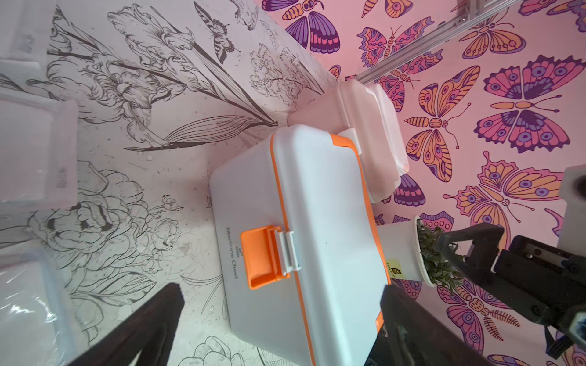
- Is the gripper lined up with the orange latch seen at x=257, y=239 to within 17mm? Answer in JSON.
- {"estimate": false}
